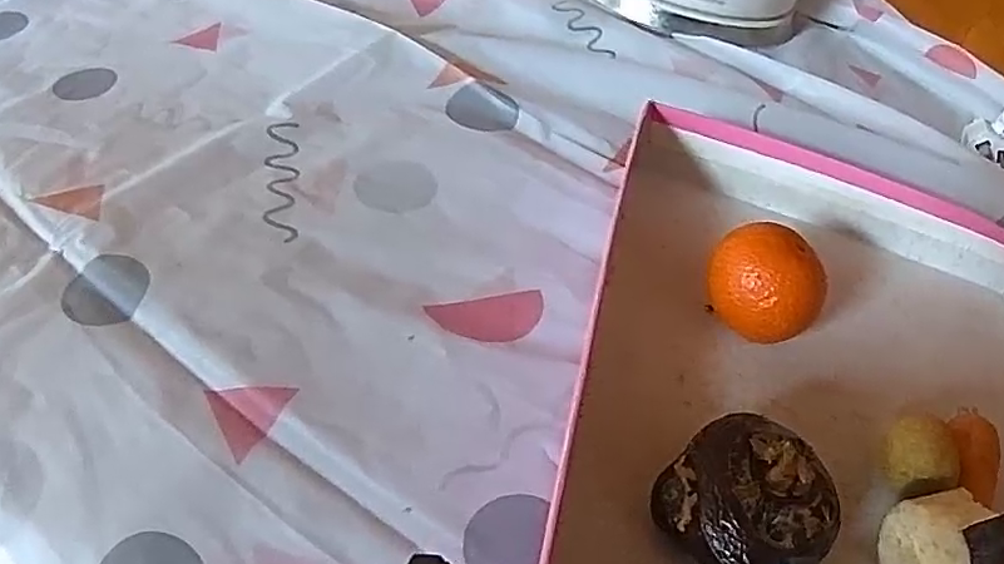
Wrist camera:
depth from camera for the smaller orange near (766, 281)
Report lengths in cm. 23.2 centimeters
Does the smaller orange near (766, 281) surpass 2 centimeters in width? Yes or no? yes
